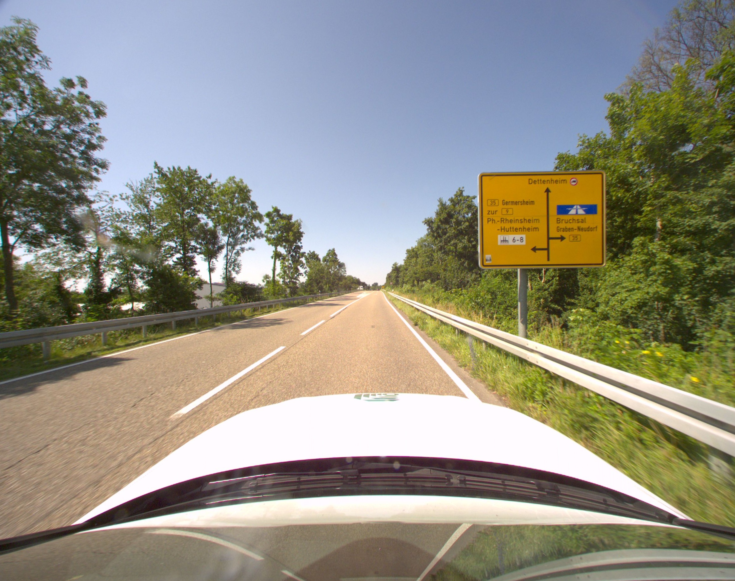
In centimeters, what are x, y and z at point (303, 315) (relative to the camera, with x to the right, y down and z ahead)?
(-408, 154, 1627)

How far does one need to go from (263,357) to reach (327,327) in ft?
15.9

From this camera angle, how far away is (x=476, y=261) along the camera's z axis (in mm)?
7335

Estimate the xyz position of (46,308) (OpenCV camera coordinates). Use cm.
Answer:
(-1447, 85, 1219)

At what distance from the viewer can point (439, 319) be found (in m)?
9.85

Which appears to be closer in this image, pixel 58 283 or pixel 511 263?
pixel 511 263

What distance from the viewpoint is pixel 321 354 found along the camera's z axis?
256 inches

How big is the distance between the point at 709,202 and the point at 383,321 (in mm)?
11891

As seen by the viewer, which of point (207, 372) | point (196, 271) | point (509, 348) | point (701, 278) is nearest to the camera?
point (509, 348)

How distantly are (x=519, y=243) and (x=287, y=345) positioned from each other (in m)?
6.24

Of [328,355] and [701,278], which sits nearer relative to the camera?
[328,355]

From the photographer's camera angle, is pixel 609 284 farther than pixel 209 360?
Yes

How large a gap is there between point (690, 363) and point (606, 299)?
496 centimetres

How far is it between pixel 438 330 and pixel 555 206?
15.2 ft

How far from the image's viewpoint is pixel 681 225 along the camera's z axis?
917cm

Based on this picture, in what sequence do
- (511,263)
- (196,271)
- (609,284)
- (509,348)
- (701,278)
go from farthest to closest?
(196,271) → (609,284) → (701,278) → (511,263) → (509,348)

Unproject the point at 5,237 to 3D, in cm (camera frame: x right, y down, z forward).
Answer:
(-1547, -214, 1159)

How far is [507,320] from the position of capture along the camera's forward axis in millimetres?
10407

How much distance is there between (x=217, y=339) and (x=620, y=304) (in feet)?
42.4

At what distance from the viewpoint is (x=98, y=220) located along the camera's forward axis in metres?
17.0

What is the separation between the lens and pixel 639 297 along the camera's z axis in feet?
26.8

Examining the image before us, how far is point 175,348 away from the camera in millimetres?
7346

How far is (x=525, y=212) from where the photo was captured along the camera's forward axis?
23.8 feet
